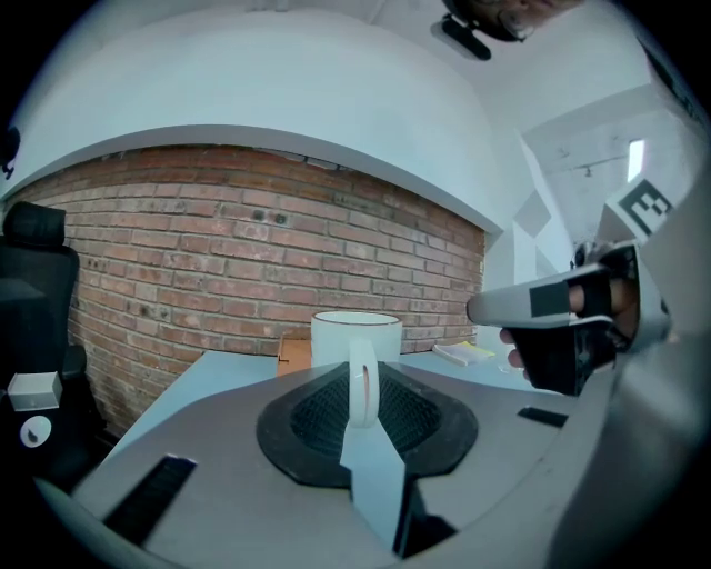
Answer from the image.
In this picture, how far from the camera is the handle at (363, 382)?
3.7 inches.

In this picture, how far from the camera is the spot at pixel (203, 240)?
15.7 inches.

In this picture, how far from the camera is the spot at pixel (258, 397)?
2.4 inches.

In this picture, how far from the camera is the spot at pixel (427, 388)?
2.8 inches.

